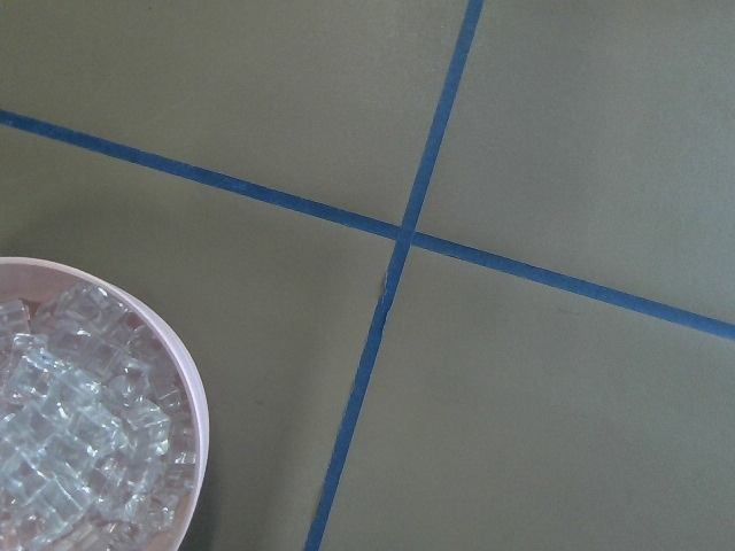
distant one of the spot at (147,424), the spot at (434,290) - the spot at (434,290)
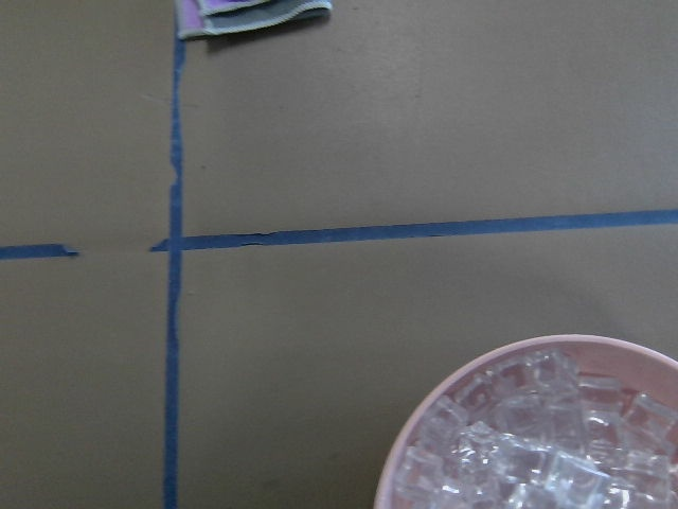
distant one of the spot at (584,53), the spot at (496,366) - the spot at (584,53)
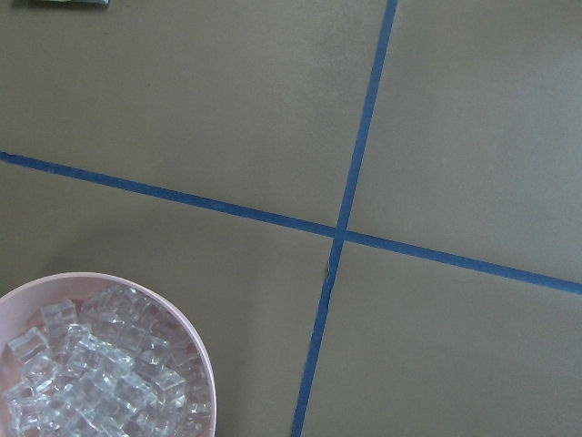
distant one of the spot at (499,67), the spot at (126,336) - the spot at (499,67)
